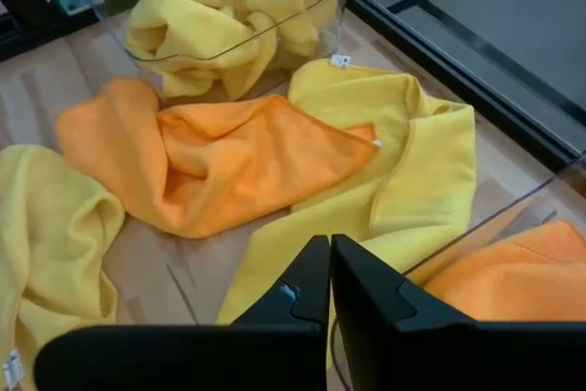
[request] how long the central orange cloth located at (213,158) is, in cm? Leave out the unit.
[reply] 28.7
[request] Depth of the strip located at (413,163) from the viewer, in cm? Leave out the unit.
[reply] 31.6
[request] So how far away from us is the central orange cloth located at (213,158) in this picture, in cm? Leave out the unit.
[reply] 31.7
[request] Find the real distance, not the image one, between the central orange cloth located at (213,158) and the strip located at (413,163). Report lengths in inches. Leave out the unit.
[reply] 7.1
